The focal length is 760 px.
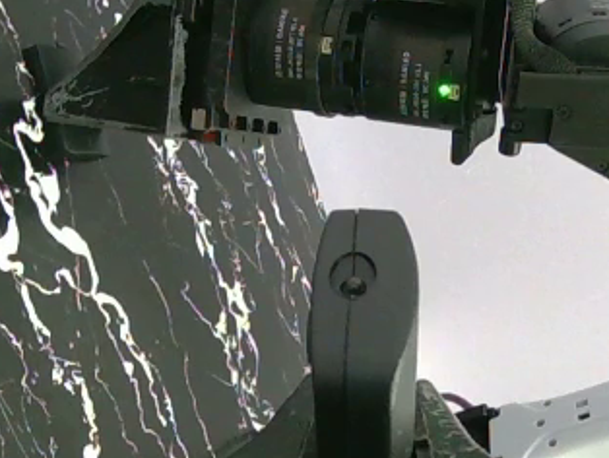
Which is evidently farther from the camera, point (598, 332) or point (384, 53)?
point (598, 332)

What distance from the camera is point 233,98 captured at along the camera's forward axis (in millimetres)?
355

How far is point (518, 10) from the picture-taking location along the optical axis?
308 mm

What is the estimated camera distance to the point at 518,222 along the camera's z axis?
773 millimetres

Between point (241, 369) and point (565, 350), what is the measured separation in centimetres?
43.1

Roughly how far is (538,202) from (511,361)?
0.181m

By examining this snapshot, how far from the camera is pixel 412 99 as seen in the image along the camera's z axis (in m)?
0.333

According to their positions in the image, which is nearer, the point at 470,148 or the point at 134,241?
the point at 470,148

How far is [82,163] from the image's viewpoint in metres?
0.411

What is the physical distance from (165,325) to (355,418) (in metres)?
0.365

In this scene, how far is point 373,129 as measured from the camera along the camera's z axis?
0.791m

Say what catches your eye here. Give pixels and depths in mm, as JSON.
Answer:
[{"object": "remote", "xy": [361, 290], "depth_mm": 93}]

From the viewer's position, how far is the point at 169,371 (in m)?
0.430

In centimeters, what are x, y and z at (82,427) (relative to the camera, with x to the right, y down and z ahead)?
(-10.2, 9.2, 35.2)

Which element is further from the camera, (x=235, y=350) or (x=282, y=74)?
(x=235, y=350)

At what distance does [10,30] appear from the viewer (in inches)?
15.26

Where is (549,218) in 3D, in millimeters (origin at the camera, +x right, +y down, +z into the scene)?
(252, -11, 762)

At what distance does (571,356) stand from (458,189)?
22.0cm
